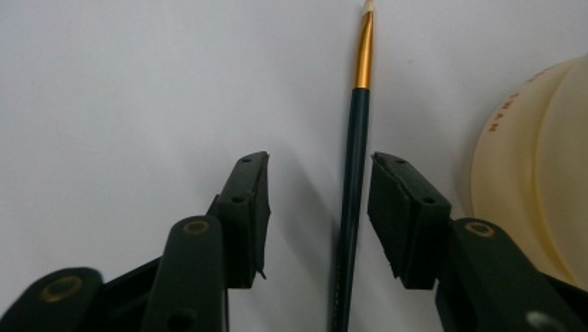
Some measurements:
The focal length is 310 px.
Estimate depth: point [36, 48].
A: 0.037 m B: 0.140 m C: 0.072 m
B
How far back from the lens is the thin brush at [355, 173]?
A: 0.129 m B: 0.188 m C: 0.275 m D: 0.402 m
A
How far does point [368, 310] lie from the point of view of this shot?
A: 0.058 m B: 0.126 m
B
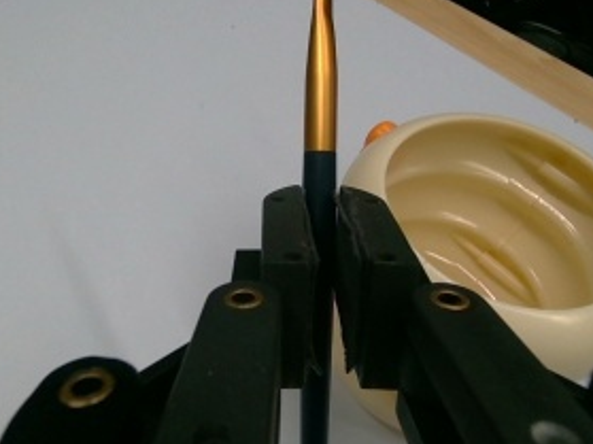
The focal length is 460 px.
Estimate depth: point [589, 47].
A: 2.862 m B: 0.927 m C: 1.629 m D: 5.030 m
C
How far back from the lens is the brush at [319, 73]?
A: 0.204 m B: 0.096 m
B
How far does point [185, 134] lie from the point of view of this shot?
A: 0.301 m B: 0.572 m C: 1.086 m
A
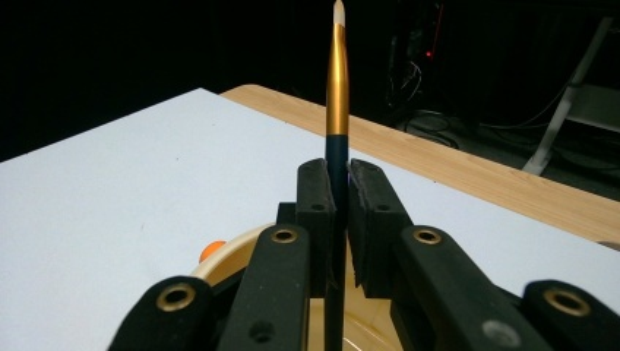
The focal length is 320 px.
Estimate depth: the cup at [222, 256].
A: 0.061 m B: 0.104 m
B
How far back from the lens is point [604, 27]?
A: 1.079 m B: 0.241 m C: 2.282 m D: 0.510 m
A
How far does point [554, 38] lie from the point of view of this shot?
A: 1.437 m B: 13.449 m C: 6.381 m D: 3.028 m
A
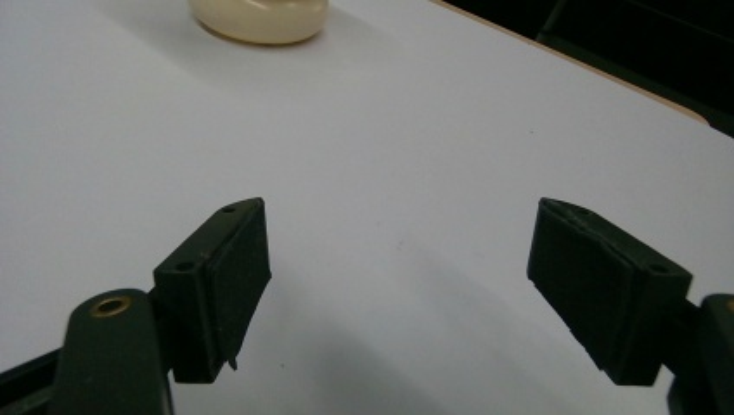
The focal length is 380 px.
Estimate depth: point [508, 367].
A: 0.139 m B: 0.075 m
A
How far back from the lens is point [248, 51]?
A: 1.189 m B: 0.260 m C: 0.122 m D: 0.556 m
B
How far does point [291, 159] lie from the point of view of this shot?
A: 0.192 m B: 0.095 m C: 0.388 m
A
